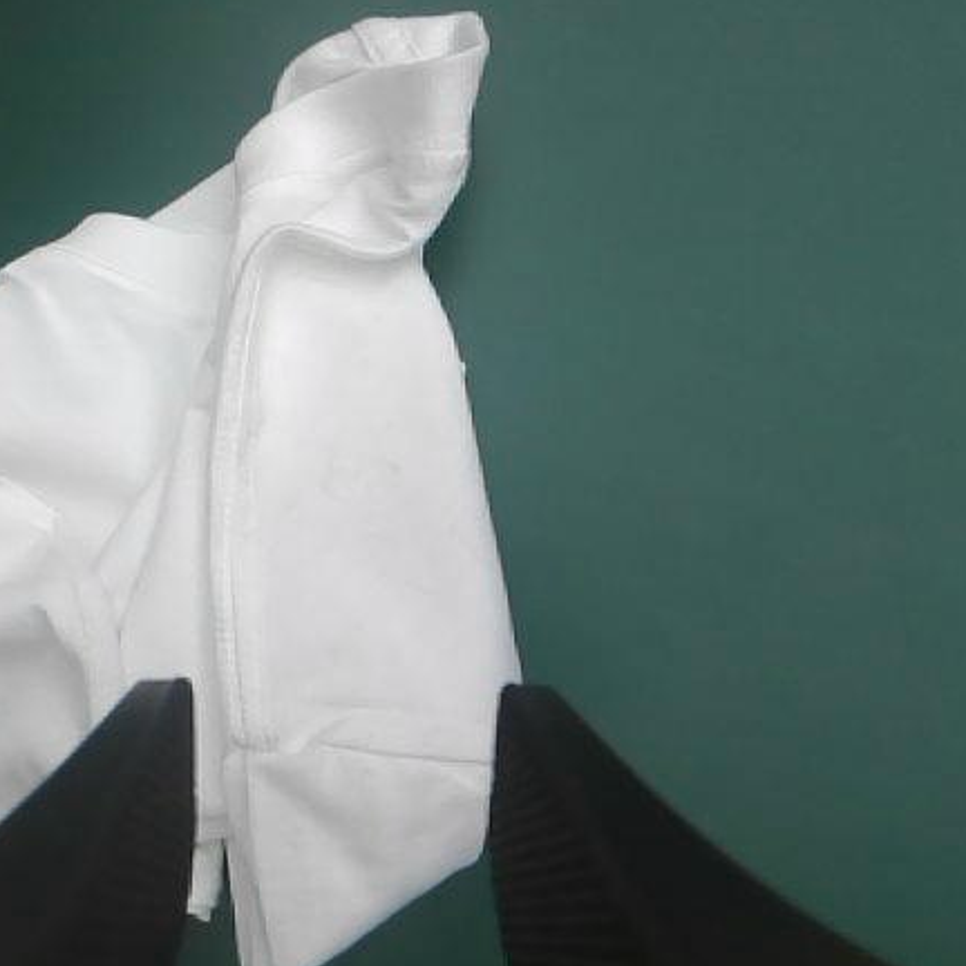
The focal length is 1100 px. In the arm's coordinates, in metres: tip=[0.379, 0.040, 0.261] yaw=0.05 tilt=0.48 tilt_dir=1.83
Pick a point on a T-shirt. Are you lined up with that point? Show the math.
T-shirt: pixel (334, 499)
Going straight down, the gripper lands at: (394, 669)
Error right in the picture ~ -0.015 m
Error up in the picture ~ 0.040 m
Picture right, in the arm's axes = (cos(yaw), sin(yaw)) = (cos(0.05), sin(0.05)) = (0.999, 0.050)
Picture up, in the arm's axes = (-sin(yaw), cos(yaw)) = (-0.050, 0.999)
Move = error right * picture right + error up * picture up = -0.015 * (0.999, 0.050) + 0.040 * (-0.050, 0.999) = (-0.017, 0.039) m
New position = tip + move = (0.379, 0.040) + (-0.017, 0.039) = (0.362, 0.079) m
Length of the move = sqrt((-0.017)**2 + 0.039**2) = 0.043 m
Lined up (within 0.02 m)? 0.043 >= 0.02, so no
